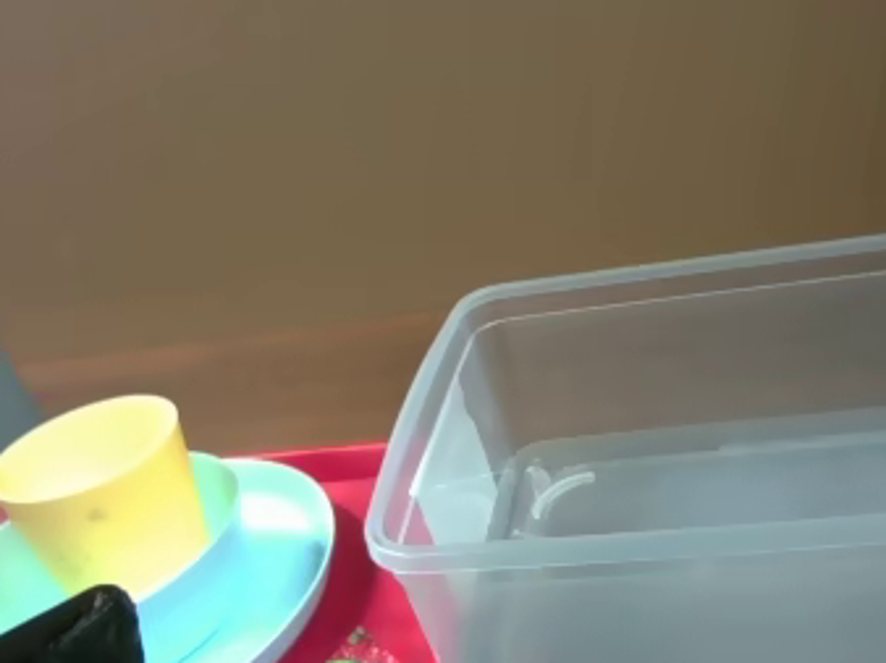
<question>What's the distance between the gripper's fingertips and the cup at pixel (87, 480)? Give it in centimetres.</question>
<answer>approximately 30 cm</answer>
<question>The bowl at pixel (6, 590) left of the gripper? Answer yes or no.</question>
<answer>yes</answer>
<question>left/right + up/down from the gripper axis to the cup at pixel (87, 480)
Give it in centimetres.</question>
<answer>18 cm left, 13 cm down</answer>
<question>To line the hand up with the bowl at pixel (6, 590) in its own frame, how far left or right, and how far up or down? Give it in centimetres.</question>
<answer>24 cm left, 19 cm down</answer>
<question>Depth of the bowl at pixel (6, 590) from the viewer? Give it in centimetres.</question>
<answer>approximately 37 cm</answer>
